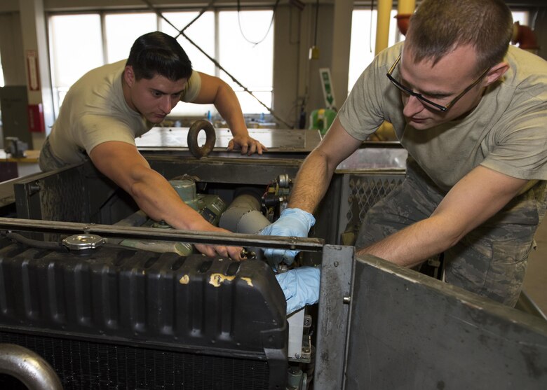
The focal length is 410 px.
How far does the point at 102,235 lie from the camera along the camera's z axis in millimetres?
734

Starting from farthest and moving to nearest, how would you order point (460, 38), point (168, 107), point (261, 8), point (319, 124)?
point (261, 8)
point (319, 124)
point (168, 107)
point (460, 38)

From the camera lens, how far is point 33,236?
107cm

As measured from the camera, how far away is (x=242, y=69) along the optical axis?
578 cm

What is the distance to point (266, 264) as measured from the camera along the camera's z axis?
0.69m

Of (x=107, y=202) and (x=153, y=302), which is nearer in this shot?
(x=153, y=302)

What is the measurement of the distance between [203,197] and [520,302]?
1.44m

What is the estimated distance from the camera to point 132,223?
1076 millimetres

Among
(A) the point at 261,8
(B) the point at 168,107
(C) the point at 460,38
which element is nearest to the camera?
(C) the point at 460,38

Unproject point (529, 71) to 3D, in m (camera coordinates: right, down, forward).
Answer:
(0.58, -0.28, 0.93)

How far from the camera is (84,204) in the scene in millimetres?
1357

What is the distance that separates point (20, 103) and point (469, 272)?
6.16 metres

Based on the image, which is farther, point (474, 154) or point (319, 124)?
point (319, 124)

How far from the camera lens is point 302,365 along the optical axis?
0.85m

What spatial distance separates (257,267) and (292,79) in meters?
5.22

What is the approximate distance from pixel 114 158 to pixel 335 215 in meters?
0.76

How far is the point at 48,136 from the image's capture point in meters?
1.52

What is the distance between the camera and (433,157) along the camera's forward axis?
1140 millimetres

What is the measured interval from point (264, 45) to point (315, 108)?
117cm

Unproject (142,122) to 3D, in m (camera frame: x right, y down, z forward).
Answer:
(-0.45, -0.25, 1.41)

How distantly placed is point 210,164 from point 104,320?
0.71 m

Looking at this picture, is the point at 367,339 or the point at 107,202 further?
the point at 107,202

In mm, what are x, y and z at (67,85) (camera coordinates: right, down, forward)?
(-3074, -1634, 6141)
